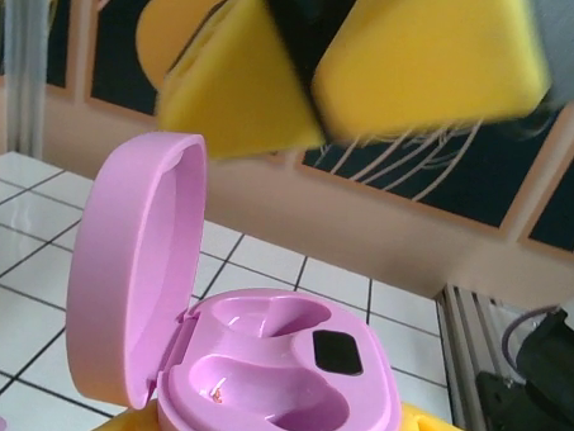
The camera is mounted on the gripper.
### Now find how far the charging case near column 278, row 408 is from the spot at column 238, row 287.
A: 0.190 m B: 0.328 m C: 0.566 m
C

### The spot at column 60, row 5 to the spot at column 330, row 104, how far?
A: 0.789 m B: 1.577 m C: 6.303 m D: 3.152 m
A

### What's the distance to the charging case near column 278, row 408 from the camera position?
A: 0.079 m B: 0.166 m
A

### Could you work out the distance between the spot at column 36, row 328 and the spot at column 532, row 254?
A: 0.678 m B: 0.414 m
A

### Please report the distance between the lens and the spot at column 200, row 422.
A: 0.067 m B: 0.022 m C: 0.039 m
A

